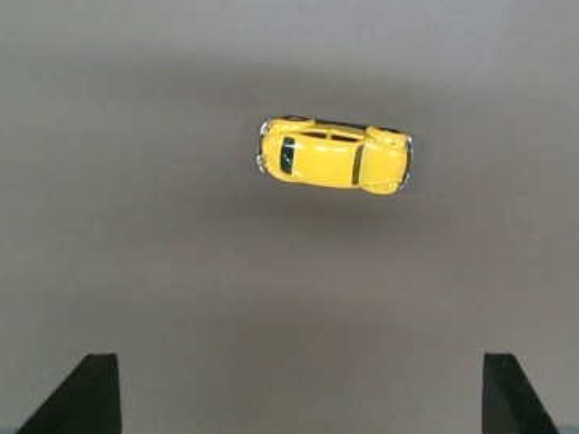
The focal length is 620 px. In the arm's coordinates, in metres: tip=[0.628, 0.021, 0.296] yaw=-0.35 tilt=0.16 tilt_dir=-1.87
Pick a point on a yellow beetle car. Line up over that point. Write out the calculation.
Yellow beetle car: at (324, 153)
Where the gripper would land: (323, 119)
Offset right in the image: about 0.001 m
Offset up in the image: about -0.018 m
Image right, in the arm's axes = (cos(yaw), sin(yaw)) = (cos(-0.35), sin(-0.35)) = (0.939, -0.343)
Image up, in the arm's axes = (-sin(yaw), cos(yaw)) = (0.343, 0.939)
Move = offset right * image right + offset up * image up = 0.001 * (0.939, -0.343) + (-0.018) * (0.343, 0.939) = (-0.005, -0.017) m
New position = tip + move = (0.628, 0.021) + (-0.005, -0.017) = (0.623, 0.004) m
Distance to move = sqrt((-0.005)^2 + (-0.017)^2) = 0.018 m
Lined up before the move (within 0.02 m)? 0.018 < 0.02, so yes
